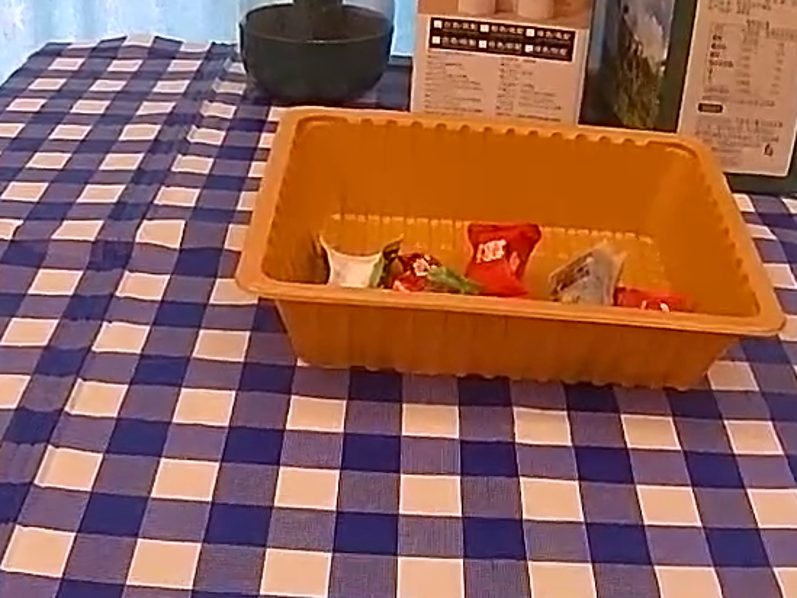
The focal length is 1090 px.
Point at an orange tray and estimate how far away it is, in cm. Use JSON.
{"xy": [362, 180], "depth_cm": 68.5}
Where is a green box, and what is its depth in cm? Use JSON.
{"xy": [717, 16], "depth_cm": 70.4}
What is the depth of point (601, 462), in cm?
52.6
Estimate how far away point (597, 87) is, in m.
0.91
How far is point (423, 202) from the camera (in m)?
0.69
